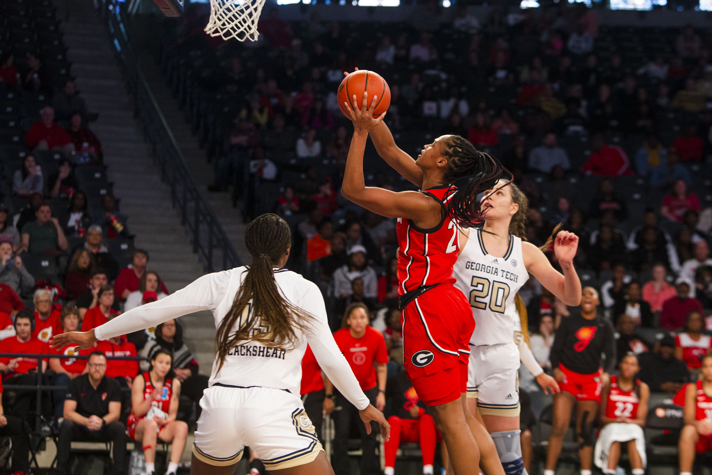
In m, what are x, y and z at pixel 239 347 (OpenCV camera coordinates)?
(-0.48, 0.46, 6.21)

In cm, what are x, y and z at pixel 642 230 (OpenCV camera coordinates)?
(411, -10, 2133)

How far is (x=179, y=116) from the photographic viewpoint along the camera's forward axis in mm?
29922

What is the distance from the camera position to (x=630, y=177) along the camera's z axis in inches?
958

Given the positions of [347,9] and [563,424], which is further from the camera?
[347,9]

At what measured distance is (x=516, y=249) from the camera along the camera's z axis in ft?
28.6

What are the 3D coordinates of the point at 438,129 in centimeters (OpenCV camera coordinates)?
(150, -195, 2684)

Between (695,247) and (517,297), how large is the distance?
39.1 feet

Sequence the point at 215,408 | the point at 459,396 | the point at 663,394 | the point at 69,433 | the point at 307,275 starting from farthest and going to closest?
1. the point at 307,275
2. the point at 663,394
3. the point at 69,433
4. the point at 459,396
5. the point at 215,408

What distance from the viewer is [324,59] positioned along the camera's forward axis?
2973 cm

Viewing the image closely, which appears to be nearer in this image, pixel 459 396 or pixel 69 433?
pixel 459 396

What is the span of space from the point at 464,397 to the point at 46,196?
1329 cm

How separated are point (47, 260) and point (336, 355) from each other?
468 inches

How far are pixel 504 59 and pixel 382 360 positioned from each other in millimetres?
16660

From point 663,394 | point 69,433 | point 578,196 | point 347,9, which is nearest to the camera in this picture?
point 69,433

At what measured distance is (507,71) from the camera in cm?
3011

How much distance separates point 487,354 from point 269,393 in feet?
8.65

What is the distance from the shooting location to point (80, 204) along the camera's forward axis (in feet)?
62.8

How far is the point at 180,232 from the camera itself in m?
22.1

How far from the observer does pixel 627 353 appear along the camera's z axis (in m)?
16.5

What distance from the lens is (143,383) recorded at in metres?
13.7

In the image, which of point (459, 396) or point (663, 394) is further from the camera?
point (663, 394)

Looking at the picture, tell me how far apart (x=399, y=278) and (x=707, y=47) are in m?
26.0
